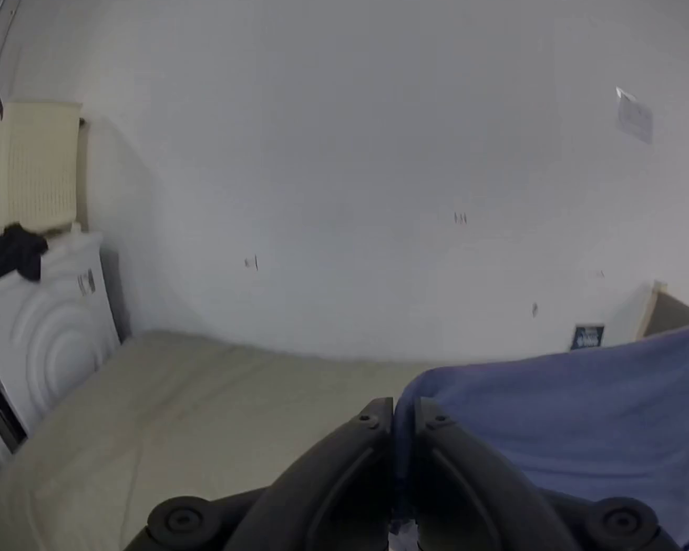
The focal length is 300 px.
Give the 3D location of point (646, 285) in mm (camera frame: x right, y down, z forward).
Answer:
(1211, 47, 776)

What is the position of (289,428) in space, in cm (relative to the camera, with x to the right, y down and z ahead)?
(-15.2, 38.5, 69.9)

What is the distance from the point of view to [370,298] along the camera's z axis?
0.92 m

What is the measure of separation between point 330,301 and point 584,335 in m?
0.97

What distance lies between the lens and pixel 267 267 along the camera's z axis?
3.060ft

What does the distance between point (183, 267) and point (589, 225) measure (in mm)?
1410

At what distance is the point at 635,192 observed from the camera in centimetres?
69.3

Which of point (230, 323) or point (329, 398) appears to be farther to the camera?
point (230, 323)

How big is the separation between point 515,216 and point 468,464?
908mm

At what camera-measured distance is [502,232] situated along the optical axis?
814 mm

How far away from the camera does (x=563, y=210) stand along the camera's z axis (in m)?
0.76

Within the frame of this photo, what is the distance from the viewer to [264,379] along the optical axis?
89.1 centimetres

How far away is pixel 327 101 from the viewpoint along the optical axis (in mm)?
769

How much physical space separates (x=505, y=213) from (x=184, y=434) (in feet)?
3.55

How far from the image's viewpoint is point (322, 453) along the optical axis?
75 mm

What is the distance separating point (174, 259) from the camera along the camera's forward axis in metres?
0.97

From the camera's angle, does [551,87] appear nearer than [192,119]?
Yes

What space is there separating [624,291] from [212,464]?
1.46 m

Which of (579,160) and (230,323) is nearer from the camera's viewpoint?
(579,160)

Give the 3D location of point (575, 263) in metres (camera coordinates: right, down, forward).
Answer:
(0.778, -0.039, 0.805)

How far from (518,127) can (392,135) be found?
0.39m
